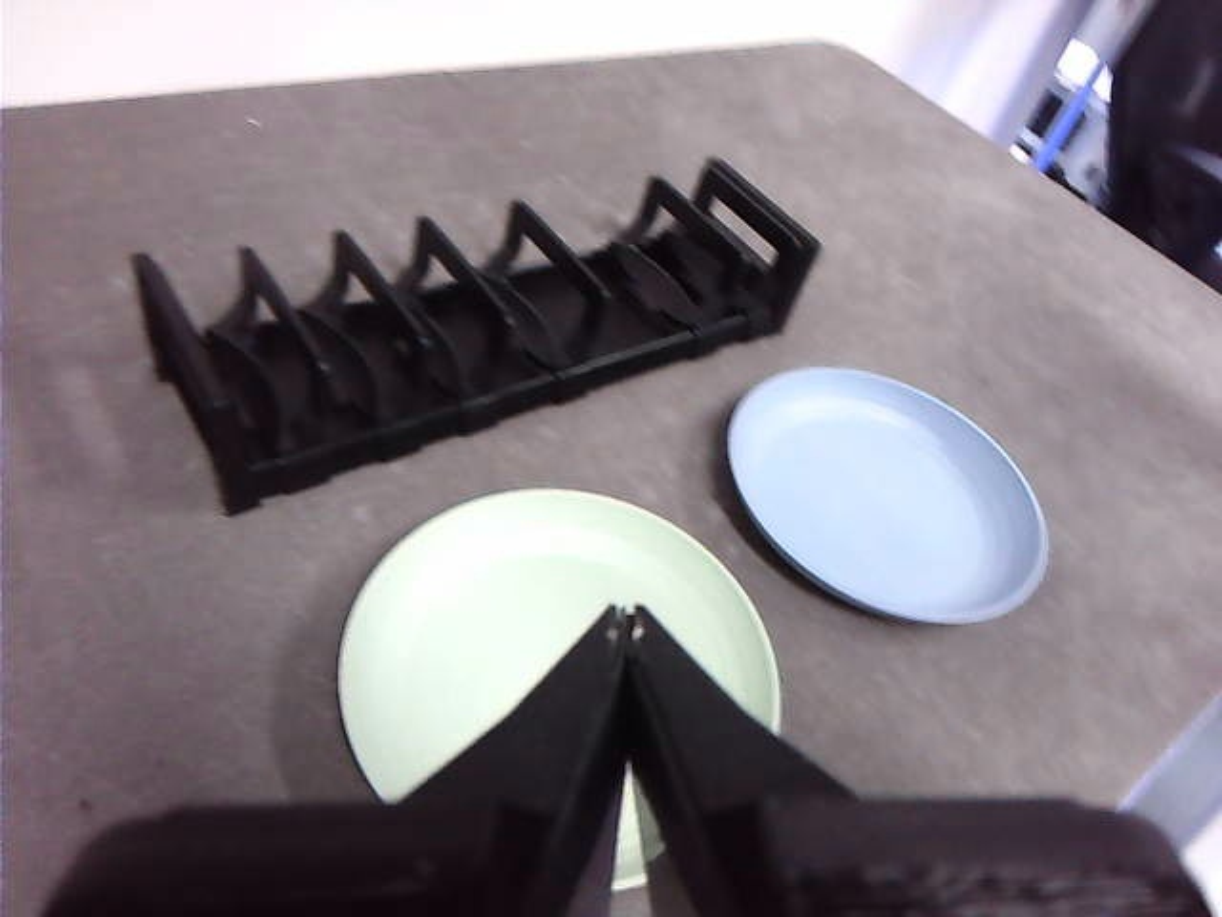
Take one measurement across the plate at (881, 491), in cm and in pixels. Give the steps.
Real size: about 20.3 cm
Edge pixels: (738, 407), (1036, 586)
Size in the image = sqrt((1036 - 738)^2 + (586 - 407)^2) = 348 px
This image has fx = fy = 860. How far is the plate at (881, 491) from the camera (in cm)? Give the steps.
Depth = focal length * real size / size in the image = 860 * 20.3 / 348 = 50.2 cm
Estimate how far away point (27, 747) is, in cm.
34.7
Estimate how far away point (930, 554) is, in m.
0.523
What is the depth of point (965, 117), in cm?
143.9
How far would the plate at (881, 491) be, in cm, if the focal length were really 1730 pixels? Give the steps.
Depth = focal length * real size / size in the image = 1730 * 20.3 / 348 = 100.9 cm
